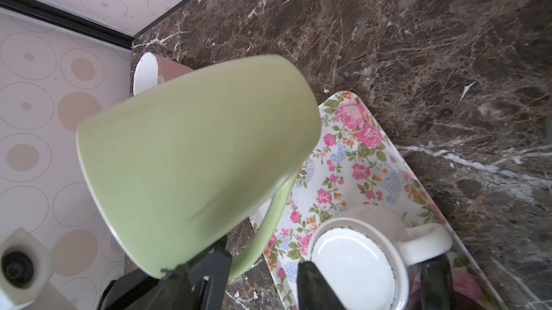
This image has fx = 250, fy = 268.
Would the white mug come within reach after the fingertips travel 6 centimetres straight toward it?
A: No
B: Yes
A

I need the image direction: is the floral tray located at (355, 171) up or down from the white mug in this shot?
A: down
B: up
B

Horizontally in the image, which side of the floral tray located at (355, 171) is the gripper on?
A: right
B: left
B

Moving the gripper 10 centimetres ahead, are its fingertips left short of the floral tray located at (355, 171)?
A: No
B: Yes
B

